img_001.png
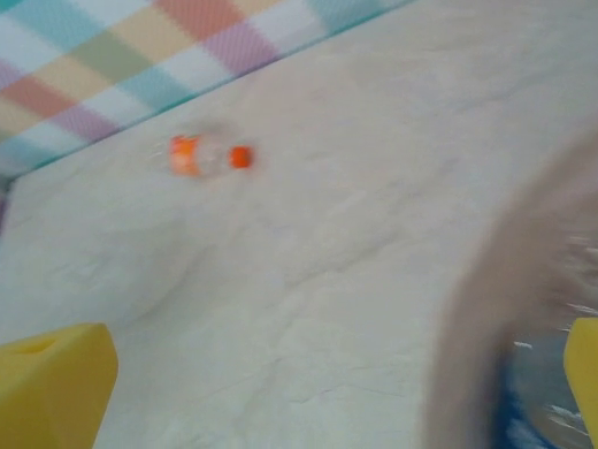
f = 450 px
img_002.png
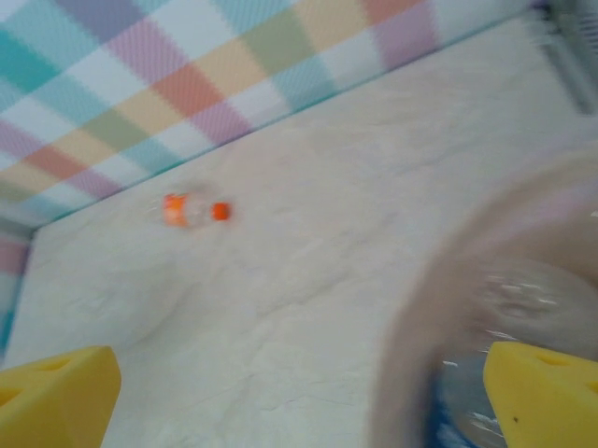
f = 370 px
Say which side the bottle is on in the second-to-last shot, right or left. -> left
